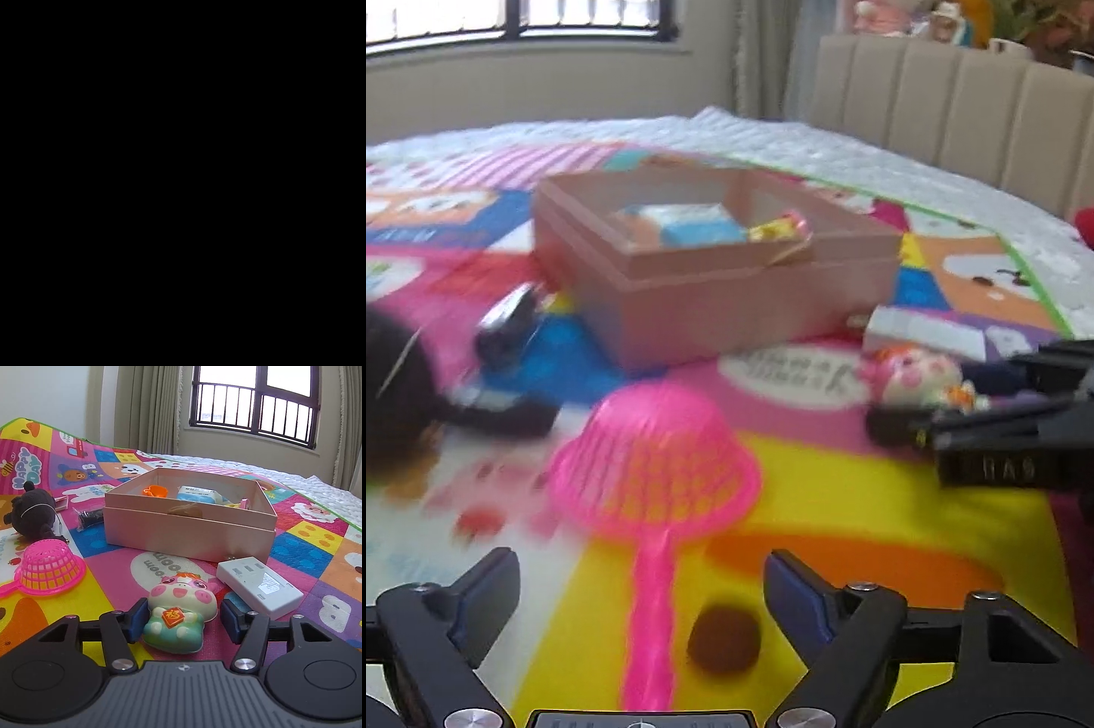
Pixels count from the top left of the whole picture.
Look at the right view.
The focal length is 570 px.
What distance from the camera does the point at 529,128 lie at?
116.5cm

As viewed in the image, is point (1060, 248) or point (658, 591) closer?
point (658, 591)

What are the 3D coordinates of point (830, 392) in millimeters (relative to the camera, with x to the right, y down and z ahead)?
(52, 14, 292)

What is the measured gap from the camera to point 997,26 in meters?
1.291

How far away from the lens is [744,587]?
0.172 meters

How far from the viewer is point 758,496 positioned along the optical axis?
8.29 inches

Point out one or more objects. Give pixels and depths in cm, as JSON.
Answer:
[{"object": "pink strainer", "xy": [654, 453], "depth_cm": 19.0}, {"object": "padded headboard", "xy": [1016, 120], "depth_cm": 108.0}, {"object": "pig toy", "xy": [914, 377], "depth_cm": 25.6}]

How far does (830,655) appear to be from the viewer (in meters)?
0.075

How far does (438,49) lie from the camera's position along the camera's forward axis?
5.408ft

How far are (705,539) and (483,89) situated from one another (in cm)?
216.0

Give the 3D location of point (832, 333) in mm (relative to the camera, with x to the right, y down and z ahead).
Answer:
(65, -20, 356)

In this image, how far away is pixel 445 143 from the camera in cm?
98.1

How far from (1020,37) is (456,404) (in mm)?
1678

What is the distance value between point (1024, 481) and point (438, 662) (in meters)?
0.182

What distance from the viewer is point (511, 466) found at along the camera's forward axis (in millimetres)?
213

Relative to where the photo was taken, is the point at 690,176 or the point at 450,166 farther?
the point at 450,166

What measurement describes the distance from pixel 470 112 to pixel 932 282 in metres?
1.974

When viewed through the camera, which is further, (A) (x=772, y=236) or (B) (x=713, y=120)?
(B) (x=713, y=120)
